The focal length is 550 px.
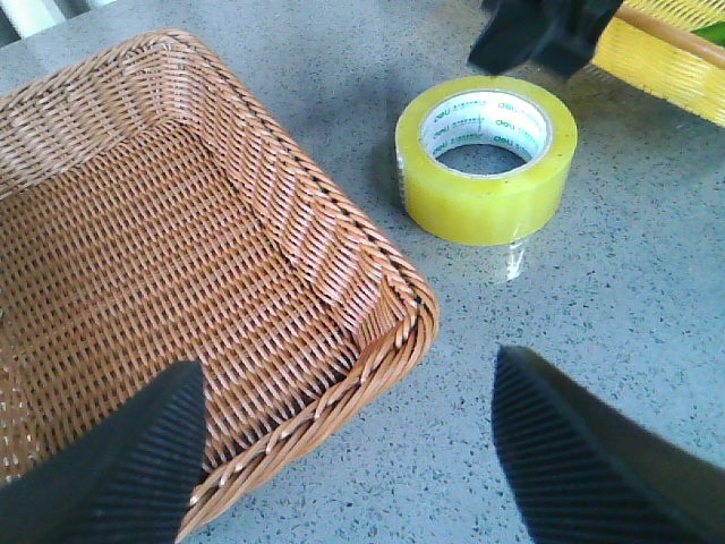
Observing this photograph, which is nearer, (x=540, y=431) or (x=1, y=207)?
(x=540, y=431)

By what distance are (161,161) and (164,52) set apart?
0.08m

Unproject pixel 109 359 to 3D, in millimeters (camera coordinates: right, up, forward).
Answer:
(-148, -66, 325)

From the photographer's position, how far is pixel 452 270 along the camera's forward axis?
0.35 m

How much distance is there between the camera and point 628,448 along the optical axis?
2.97 inches

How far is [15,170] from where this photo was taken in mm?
410

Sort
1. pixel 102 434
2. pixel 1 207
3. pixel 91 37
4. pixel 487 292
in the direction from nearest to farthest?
pixel 102 434
pixel 487 292
pixel 1 207
pixel 91 37

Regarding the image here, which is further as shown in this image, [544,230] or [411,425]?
[544,230]

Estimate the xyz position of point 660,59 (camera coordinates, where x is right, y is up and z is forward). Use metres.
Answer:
(0.195, 0.123, 0.368)

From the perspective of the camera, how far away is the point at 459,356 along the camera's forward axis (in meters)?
0.31

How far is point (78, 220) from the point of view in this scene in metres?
0.39

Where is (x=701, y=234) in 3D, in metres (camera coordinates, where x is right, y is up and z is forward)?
(0.203, 0.008, 0.336)

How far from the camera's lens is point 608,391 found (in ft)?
0.96

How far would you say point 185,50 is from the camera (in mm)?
410

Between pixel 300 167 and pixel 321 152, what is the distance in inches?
4.07

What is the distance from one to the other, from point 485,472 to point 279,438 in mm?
110

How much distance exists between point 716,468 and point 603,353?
0.25m

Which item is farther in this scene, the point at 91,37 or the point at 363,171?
the point at 91,37

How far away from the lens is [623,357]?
0.987 feet

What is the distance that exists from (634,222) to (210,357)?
26.9 centimetres

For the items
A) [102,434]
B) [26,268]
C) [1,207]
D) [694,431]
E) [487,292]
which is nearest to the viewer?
[102,434]

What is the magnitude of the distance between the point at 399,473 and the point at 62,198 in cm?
30.2

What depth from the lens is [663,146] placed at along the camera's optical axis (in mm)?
380
